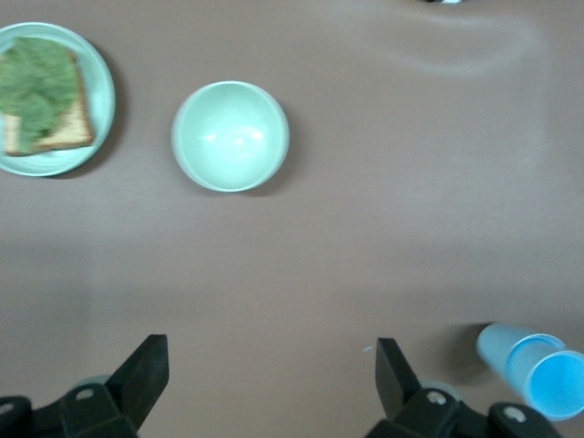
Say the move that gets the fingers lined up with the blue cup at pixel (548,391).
Adjust 298 millimeters right and 149 millimeters down.

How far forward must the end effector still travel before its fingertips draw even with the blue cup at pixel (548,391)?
222 millimeters along the approach axis.

